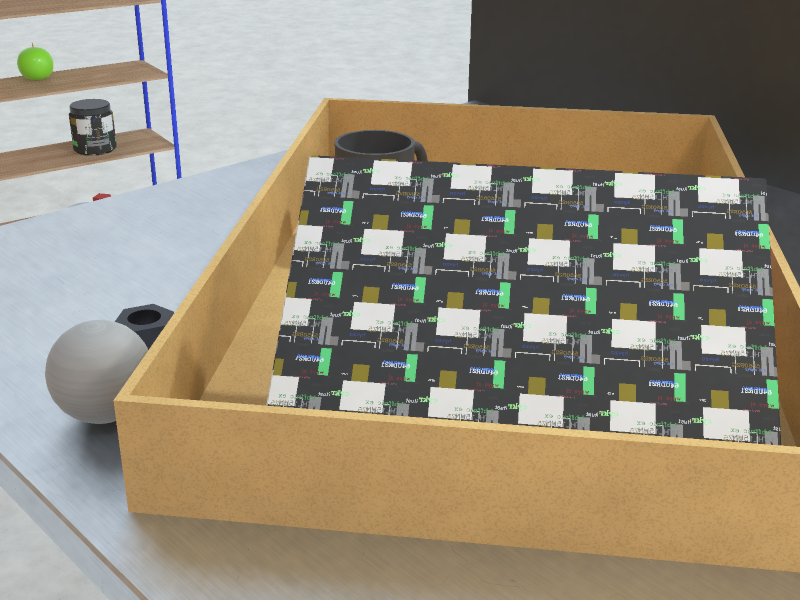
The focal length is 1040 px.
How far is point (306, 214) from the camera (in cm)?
65.8
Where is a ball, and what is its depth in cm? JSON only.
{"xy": [92, 368], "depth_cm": 63.8}
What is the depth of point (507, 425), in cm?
54.5
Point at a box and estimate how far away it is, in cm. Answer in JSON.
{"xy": [532, 298], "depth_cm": 62.1}
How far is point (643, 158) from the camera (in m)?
1.075
